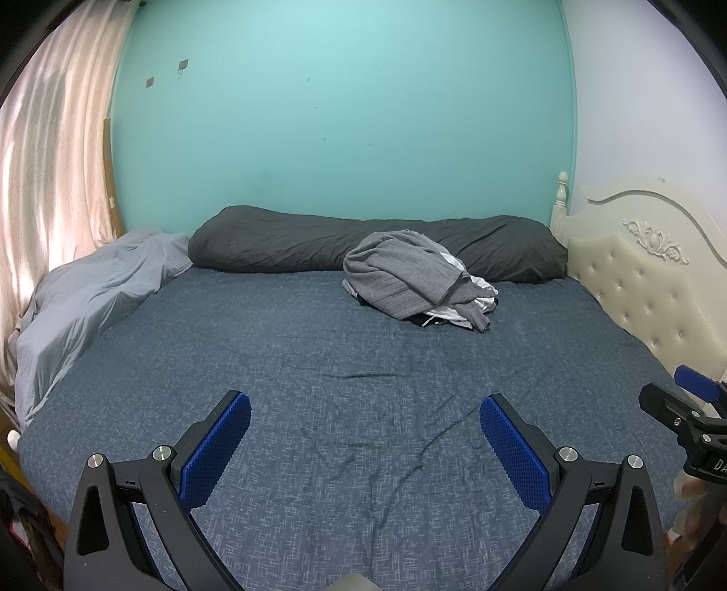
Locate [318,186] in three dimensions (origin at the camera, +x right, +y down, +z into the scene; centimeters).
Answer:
(-19.1, -48.8, 104.6)

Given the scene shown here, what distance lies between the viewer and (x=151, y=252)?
0.973 meters

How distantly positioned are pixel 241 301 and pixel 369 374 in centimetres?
54.3

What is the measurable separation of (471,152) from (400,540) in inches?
48.68

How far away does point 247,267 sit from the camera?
1.053 meters

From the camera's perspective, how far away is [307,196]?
3.496ft

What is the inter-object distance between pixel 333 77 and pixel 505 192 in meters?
0.855

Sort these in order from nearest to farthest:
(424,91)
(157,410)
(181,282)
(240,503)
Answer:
(240,503) < (157,410) < (424,91) < (181,282)

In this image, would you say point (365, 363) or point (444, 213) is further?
point (444, 213)

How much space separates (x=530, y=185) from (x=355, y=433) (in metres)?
1.198

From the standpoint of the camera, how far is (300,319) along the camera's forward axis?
2.802 ft

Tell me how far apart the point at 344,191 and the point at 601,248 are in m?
1.108

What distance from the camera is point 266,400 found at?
0.562 m

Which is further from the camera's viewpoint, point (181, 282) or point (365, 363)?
point (181, 282)

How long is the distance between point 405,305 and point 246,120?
97.3 centimetres

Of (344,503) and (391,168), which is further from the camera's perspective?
(391,168)

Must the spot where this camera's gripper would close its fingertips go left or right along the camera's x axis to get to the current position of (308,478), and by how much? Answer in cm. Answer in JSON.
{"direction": "left", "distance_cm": 10.1}

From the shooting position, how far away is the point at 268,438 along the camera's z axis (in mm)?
478

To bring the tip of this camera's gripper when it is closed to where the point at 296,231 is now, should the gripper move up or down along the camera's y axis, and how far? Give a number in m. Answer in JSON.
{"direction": "up", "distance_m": 0.338}

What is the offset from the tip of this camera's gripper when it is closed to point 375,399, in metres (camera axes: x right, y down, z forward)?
(0.021, 0.166, 0.464)

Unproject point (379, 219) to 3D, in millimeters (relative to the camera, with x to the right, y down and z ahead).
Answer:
(56, -363, 1121)

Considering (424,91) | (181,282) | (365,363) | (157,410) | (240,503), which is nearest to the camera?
(240,503)

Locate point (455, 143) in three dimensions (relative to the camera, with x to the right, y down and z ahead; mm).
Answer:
(359, -657, 943)

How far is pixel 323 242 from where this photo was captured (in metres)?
1.056

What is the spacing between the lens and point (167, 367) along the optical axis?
1.937 ft

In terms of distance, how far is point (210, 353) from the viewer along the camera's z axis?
0.665 m

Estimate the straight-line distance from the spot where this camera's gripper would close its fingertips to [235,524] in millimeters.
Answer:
417
